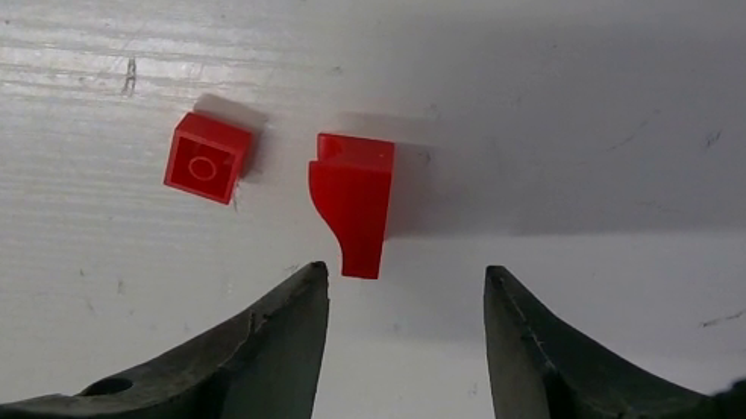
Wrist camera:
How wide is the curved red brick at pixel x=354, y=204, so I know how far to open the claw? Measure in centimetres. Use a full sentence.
Width-wise, the curved red brick at pixel x=354, y=204 comes in at 1.8 cm.
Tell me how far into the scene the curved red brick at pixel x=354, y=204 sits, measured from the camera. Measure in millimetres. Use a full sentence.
From where the picture was taken, the curved red brick at pixel x=354, y=204 is about 142 mm away.
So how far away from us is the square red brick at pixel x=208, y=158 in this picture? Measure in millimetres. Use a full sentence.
The square red brick at pixel x=208, y=158 is at a depth of 138 mm.
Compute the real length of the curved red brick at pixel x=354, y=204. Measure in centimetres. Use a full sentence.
The span of the curved red brick at pixel x=354, y=204 along its longest direction is 2.8 cm.
